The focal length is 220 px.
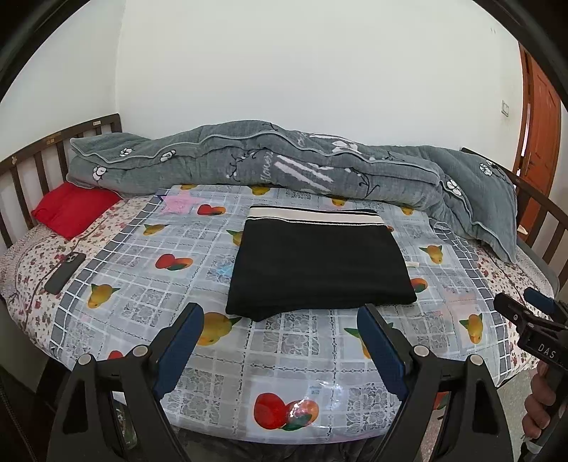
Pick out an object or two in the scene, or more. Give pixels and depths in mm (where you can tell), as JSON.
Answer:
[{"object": "glossy fruit-print plastic cover", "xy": [284, 355], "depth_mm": 268}, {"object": "bed", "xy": [503, 280]}, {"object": "black pants", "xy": [319, 267], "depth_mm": 384}, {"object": "red pillow", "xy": [71, 210]}, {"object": "dark phone", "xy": [65, 272]}, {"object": "grey quilt", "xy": [269, 160], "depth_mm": 618}]

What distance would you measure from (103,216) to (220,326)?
59.2cm

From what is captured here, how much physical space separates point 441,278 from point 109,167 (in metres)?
1.062

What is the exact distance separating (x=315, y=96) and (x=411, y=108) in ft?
1.435

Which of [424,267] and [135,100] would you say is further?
[135,100]

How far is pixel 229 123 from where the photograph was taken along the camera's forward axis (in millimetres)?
659

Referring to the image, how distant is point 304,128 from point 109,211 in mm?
819

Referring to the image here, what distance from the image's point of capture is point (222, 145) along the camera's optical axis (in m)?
0.650

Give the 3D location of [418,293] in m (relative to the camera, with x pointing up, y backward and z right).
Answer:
(-0.092, -0.361, 0.267)

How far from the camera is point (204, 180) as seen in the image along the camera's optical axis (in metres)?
0.680

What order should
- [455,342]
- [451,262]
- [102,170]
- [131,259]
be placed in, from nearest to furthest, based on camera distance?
[455,342] < [131,259] < [451,262] < [102,170]

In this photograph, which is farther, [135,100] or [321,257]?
[135,100]

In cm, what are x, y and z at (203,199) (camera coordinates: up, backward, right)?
(13.9, -61.8, -23.3)

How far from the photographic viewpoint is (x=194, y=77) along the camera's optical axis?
2.327 feet

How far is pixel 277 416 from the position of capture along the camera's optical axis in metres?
0.210

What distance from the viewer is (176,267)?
1.281ft

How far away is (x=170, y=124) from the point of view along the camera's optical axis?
84.2cm

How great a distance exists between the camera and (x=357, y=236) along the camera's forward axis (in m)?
0.442
